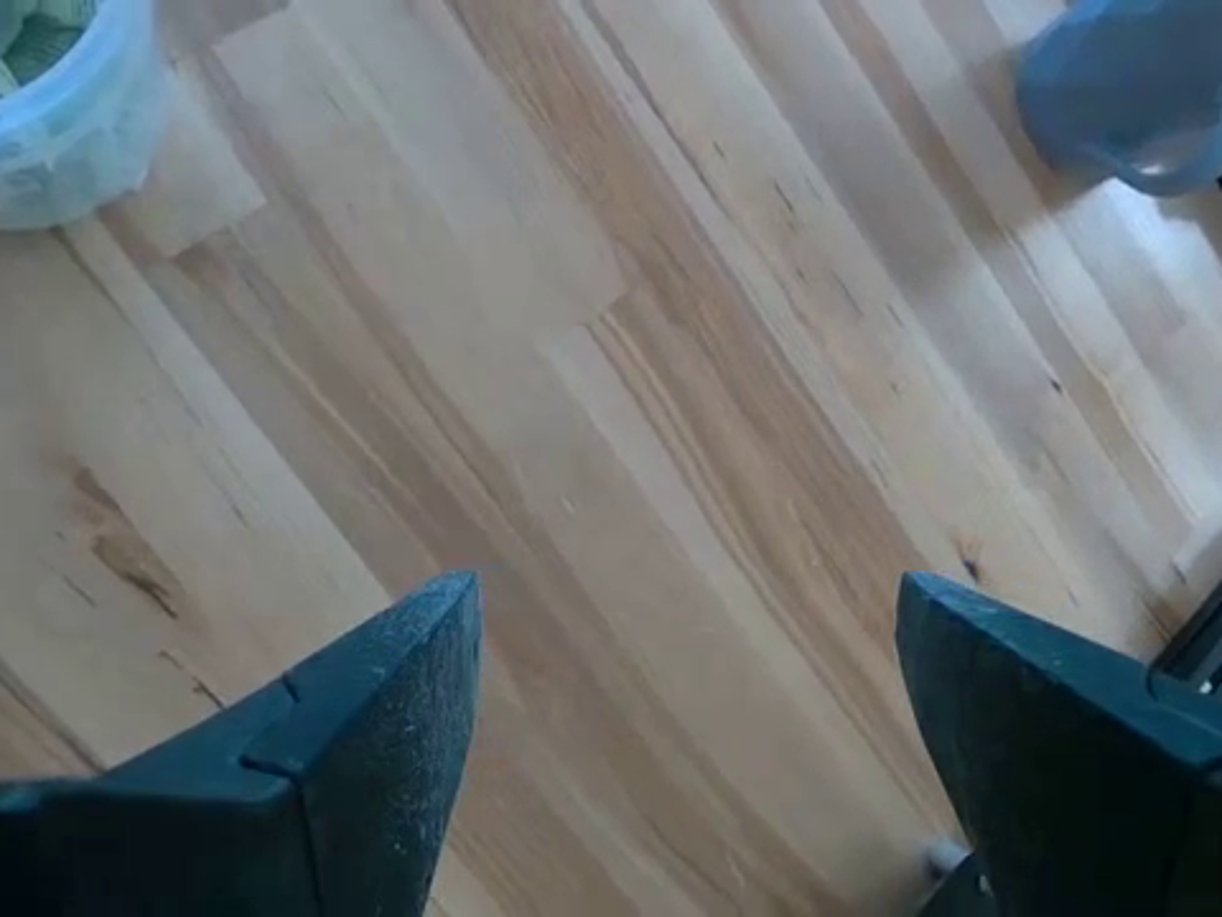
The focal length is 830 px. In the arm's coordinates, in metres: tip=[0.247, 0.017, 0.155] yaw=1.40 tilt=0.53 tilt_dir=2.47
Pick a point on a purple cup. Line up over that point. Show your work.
Purple cup: at (1195, 77)
Where the gripper would land: (513, 564)
Error right in the image ≈ 0.226 m
Error up in the image ≈ 0.169 m
Image right, in the arm's axes = (cos(yaw), sin(yaw)) = (cos(1.40), sin(1.40)) = (0.170, 0.985)
Image up, in the arm's axes = (-sin(yaw), cos(yaw)) = (-0.985, 0.170)
Move = error right × image right + error up × image up = 0.226 × (0.170, 0.985) + 0.169 × (-0.985, 0.170) = (-0.128, 0.251) m
Target = tip + move = (0.247, 0.017) + (-0.128, 0.251) = (0.119, 0.268) m
Length of the move = √((-0.128)² + 0.251²) = 0.282 m
Lined up before moving (within 0.02 m)? 0.282 ≥ 0.02, so no
